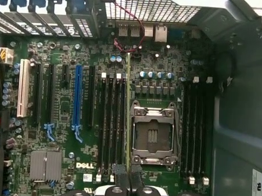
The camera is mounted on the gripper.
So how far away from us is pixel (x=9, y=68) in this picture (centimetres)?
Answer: 33.7
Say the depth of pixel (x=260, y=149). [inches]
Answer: 9.7
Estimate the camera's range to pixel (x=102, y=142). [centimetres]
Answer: 34.6
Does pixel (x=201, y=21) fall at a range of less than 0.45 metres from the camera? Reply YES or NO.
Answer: YES
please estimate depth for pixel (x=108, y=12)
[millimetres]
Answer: 285
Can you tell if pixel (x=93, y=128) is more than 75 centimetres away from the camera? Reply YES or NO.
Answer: NO
